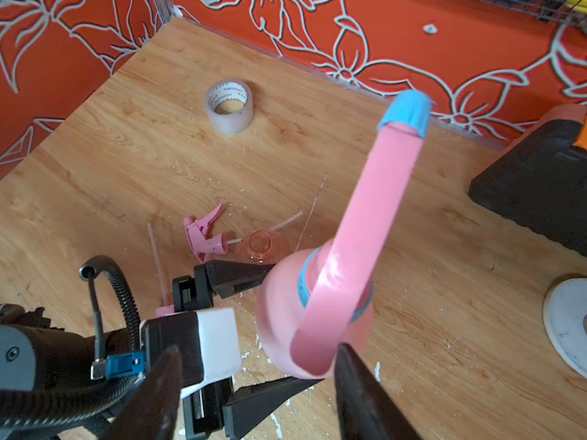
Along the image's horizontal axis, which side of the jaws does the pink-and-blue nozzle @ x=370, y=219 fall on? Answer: right
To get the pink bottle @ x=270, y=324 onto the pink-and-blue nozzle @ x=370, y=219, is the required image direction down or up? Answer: up
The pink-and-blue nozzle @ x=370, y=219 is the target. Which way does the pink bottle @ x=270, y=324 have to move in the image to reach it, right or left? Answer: right
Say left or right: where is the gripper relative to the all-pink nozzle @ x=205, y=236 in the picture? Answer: right
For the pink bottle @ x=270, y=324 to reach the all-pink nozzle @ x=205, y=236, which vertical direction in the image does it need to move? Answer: up
